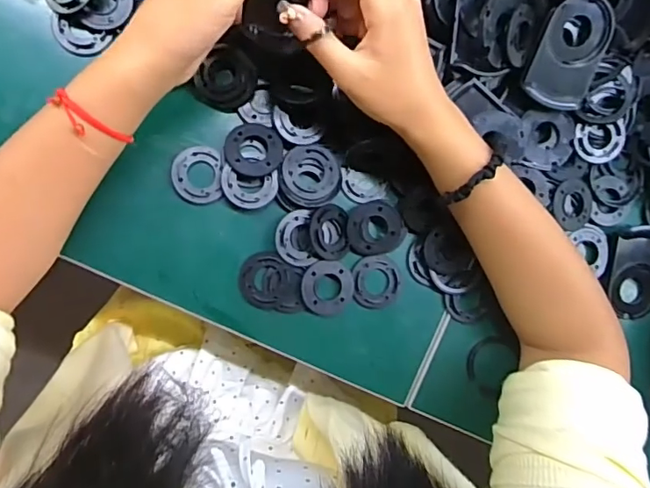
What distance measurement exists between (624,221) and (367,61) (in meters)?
0.298

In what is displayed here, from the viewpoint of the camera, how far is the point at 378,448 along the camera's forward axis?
1.116ft

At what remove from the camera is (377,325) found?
16.80 inches

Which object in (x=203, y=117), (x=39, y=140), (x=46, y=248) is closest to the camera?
(x=39, y=140)

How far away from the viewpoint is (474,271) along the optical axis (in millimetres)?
437

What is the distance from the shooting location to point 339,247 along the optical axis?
413 mm

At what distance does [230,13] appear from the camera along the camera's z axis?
312mm

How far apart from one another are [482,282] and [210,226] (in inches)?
9.14

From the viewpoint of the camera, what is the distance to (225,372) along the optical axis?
0.498 meters

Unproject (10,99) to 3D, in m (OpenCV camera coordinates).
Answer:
(-0.239, -0.109, 0.377)

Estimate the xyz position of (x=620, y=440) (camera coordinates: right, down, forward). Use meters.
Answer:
(0.199, 0.132, 0.345)

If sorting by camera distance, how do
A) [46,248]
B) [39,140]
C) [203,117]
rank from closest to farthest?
[39,140], [46,248], [203,117]

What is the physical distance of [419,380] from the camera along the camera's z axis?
17.11 inches

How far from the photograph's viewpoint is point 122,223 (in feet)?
1.261

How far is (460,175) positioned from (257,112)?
16.5 centimetres

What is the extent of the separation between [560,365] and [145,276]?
0.321m

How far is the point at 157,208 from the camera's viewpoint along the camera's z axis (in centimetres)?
38.9

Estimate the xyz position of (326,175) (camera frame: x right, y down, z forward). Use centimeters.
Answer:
(0.1, -5.4, 40.2)

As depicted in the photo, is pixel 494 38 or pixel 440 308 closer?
pixel 494 38

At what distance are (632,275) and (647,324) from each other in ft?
0.158

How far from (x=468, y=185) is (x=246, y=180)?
16.6 centimetres

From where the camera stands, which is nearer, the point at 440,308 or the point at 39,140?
the point at 39,140
